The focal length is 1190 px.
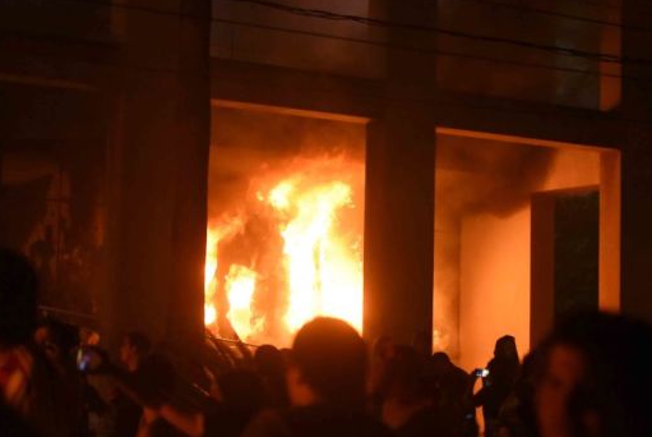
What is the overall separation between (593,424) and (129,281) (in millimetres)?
12410

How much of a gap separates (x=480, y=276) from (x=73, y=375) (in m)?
18.5

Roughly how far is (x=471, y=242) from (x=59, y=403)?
19.4 m

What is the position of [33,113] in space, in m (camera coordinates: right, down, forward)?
(-4.78, -1.72, 19.55)

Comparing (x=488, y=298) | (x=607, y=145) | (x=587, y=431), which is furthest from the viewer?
(x=488, y=298)

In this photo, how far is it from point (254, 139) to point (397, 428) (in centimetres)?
1333

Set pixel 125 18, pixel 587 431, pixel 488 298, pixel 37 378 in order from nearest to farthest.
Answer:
pixel 587 431, pixel 37 378, pixel 125 18, pixel 488 298

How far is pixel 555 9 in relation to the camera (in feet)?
65.3

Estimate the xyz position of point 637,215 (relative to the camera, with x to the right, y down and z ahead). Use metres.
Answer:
(4.86, -0.05, 18.63)

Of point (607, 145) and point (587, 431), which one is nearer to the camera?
point (587, 431)

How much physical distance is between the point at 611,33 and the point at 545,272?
183 inches

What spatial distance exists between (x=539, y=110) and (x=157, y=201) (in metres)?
6.31

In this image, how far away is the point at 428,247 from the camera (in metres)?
16.7

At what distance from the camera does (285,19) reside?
1957 cm

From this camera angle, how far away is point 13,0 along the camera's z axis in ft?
63.5

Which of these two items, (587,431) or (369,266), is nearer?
(587,431)

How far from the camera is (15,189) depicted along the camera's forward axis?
67.2 feet

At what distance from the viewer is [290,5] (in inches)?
771

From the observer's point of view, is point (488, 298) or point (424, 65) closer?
point (424, 65)

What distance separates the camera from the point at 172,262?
1231 centimetres

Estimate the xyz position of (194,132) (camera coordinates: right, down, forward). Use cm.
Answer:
(-135, -89, 1232)

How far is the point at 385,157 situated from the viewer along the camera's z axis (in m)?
16.5

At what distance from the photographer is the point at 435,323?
22.5 metres
